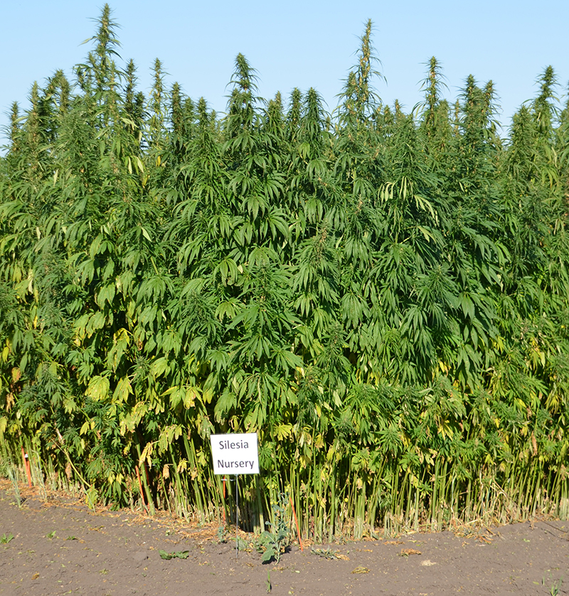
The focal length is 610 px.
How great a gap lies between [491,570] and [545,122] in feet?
10.3

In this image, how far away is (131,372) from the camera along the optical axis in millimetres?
4320

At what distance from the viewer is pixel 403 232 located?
12.4 ft

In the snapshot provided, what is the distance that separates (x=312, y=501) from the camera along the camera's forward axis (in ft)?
13.0

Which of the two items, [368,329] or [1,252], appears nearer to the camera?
[368,329]

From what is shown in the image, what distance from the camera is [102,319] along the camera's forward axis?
13.4ft

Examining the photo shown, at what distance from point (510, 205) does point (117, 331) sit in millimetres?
2782

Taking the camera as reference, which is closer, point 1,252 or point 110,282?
point 110,282

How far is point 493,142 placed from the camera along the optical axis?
4172 millimetres

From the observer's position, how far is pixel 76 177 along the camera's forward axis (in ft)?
13.2

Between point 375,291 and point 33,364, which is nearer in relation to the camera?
point 375,291

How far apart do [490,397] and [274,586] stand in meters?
1.82

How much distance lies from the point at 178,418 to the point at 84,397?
940 mm

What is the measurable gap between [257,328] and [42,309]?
6.02 ft

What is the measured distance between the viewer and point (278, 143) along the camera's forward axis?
374 centimetres

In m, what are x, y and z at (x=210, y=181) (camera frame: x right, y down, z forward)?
(-0.45, -0.70, 3.66)

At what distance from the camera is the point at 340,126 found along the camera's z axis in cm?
378

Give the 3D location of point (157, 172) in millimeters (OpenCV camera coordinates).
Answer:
(-854, -845, 4105)

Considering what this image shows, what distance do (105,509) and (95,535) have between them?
1.50 feet

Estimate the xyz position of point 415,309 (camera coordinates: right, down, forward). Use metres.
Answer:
(0.79, 0.07, 3.70)

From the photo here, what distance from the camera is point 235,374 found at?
3633 millimetres
